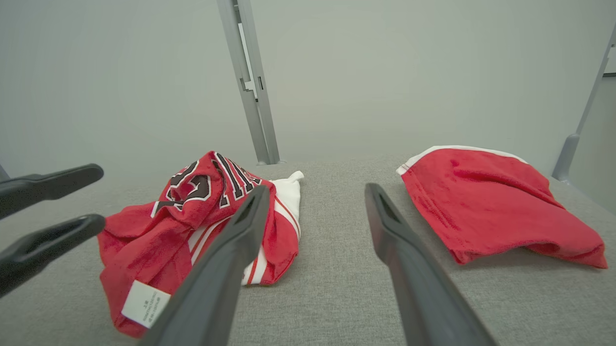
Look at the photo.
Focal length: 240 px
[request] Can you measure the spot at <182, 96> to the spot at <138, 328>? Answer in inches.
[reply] 26.7
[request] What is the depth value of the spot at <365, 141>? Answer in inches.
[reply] 29.7
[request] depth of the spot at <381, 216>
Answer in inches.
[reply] 3.4
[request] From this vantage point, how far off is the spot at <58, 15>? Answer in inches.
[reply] 24.3
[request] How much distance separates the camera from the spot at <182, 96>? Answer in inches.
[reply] 28.1
